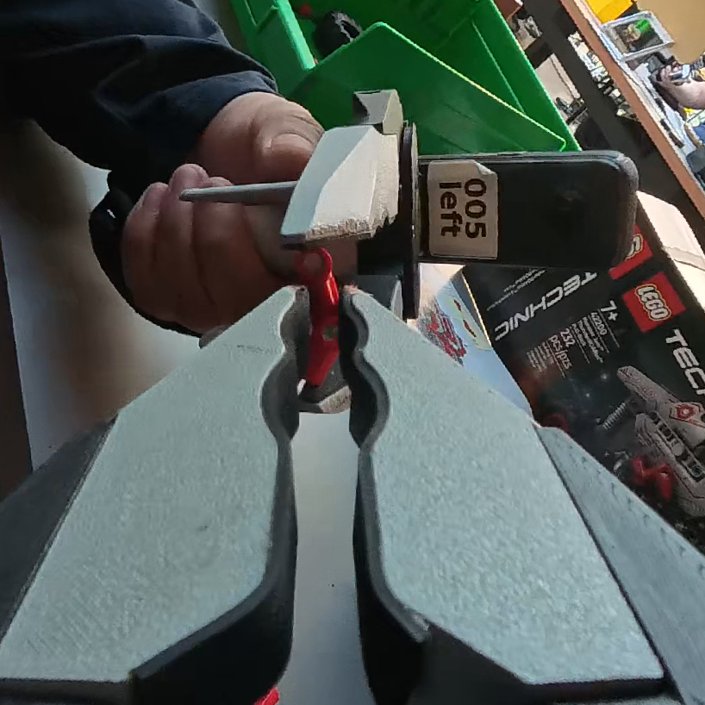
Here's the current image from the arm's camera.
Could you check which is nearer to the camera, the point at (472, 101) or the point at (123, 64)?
point at (123, 64)
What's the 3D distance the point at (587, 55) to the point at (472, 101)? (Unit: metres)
2.02
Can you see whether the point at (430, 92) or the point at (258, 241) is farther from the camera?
point at (430, 92)
